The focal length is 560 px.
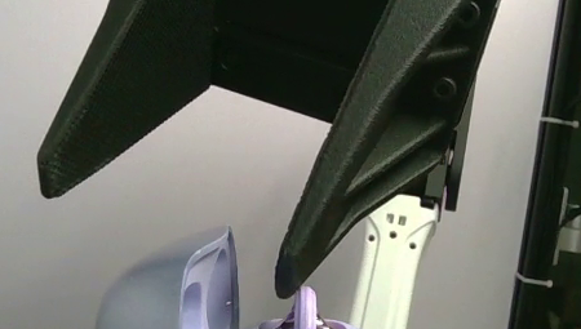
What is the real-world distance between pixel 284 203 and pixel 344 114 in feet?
1.95

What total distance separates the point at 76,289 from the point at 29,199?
129 mm

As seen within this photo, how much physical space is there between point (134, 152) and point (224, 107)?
0.410ft

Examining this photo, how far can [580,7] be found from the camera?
67.0 centimetres

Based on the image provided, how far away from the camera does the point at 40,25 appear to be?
690 mm

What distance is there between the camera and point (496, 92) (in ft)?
2.29

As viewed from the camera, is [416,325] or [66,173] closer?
[66,173]

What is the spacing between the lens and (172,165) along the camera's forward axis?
0.71 m

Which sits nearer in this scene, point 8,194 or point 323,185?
point 323,185

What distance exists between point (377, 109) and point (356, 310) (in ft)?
1.17

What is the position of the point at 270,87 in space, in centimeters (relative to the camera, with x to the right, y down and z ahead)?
(-0.6, -2.5, 17.8)

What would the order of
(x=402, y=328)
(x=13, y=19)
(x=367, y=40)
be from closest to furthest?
(x=367, y=40) → (x=402, y=328) → (x=13, y=19)

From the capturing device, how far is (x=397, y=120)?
0.14 meters

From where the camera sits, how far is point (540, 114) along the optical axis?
2.297 feet

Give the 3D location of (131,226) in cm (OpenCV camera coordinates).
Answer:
(-20.0, 7.7, 71.4)

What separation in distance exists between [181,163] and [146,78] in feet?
1.87

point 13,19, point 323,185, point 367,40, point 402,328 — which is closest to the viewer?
point 323,185

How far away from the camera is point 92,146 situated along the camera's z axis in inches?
5.27

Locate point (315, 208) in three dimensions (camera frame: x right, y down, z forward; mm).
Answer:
(5, 9, 117)

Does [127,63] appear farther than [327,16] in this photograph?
No

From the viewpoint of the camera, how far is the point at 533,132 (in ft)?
2.31

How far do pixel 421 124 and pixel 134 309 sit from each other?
90 mm

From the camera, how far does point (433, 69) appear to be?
145mm
